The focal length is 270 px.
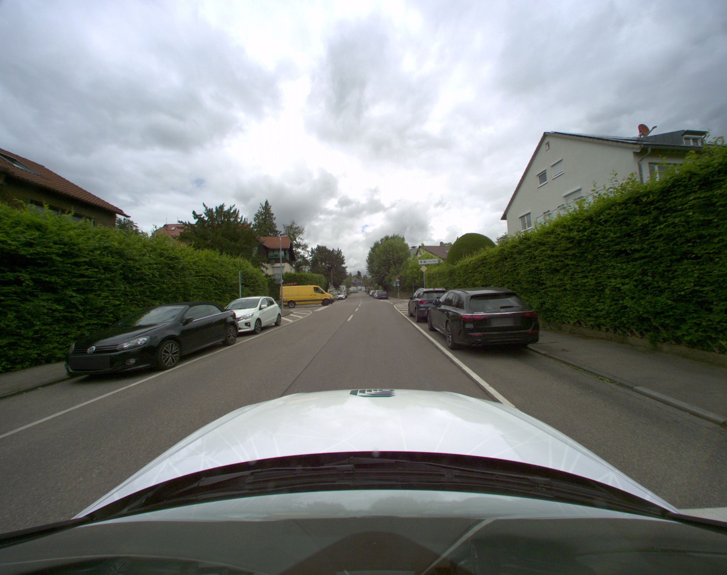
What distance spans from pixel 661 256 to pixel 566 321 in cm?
311

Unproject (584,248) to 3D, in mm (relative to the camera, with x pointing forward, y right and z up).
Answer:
(6681, 5311, 916)

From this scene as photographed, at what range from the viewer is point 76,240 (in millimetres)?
7791

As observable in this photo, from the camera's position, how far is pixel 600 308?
6.35 meters

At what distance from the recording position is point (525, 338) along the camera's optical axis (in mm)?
5753

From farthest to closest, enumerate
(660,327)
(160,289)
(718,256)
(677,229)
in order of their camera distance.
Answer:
(160,289) > (660,327) > (677,229) > (718,256)

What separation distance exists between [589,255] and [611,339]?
202 centimetres

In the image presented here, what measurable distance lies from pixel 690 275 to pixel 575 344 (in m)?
2.59

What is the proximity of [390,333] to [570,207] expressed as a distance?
6.21 metres

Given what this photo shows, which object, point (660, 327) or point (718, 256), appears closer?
point (718, 256)

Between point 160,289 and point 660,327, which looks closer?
point 660,327

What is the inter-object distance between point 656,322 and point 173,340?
32.7 feet

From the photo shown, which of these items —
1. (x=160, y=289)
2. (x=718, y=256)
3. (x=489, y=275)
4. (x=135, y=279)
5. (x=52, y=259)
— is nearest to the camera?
(x=718, y=256)

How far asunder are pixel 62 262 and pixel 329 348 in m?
7.69

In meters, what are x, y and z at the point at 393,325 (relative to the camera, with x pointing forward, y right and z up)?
(11.24, 1.03, -1.63)

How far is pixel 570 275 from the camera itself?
734 cm

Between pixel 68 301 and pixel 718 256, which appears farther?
pixel 68 301

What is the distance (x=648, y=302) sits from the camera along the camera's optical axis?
5.32 m

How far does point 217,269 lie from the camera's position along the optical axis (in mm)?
14988

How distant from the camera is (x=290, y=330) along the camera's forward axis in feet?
36.4

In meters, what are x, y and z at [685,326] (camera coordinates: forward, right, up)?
(4.75, 5.53, -0.70)

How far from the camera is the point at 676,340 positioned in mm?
5035

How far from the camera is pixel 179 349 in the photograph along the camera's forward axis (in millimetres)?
6182
